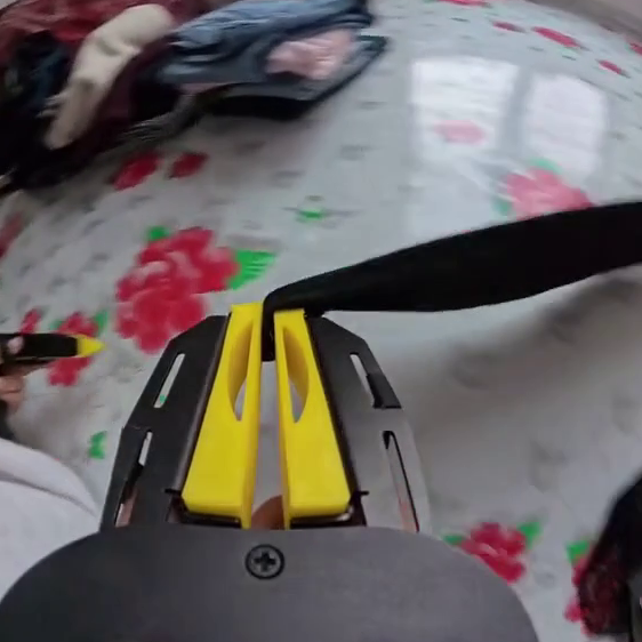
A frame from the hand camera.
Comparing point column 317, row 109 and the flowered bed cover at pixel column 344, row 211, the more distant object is point column 317, row 109.
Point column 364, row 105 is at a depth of 0.48 m.
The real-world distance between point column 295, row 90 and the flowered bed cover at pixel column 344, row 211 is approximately 0.24 m.
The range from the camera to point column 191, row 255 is 0.40 m.
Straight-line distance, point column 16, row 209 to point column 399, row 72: 1.11 m.
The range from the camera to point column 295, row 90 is 0.43 m.
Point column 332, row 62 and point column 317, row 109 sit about 0.10 m from each other.
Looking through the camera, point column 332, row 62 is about 0.40 m away.
